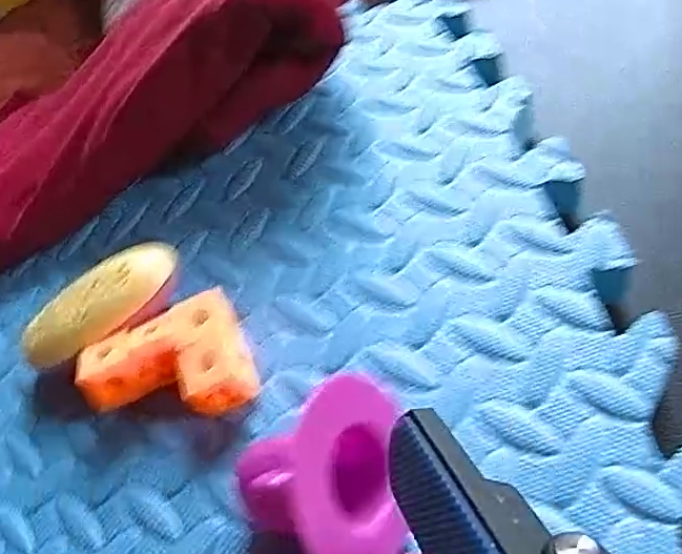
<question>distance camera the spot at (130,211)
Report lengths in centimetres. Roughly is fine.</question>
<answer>32 centimetres</answer>
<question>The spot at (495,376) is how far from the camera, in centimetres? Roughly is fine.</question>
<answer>21 centimetres</answer>
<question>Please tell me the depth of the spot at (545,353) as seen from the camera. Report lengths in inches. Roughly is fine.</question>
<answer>8 inches</answer>
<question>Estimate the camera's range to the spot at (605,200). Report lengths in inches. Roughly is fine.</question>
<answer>10 inches</answer>
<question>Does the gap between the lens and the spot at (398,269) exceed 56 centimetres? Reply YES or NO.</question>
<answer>NO</answer>
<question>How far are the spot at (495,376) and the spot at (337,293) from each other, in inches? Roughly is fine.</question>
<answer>3 inches</answer>
